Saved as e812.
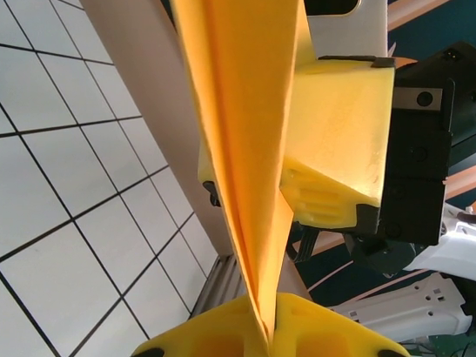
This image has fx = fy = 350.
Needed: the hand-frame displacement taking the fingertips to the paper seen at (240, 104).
Left: 5mm, up: 59mm, back: 14mm
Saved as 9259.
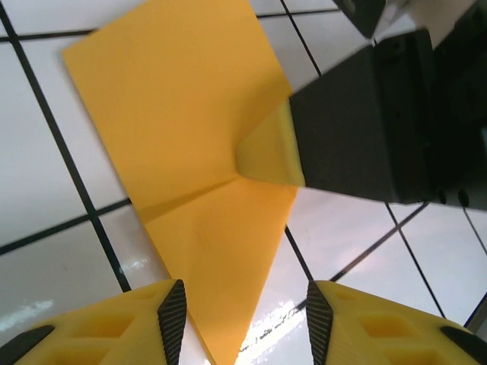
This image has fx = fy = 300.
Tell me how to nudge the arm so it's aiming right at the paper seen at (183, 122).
Left: 38mm, up: 25mm
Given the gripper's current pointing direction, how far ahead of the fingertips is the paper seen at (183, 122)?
113mm
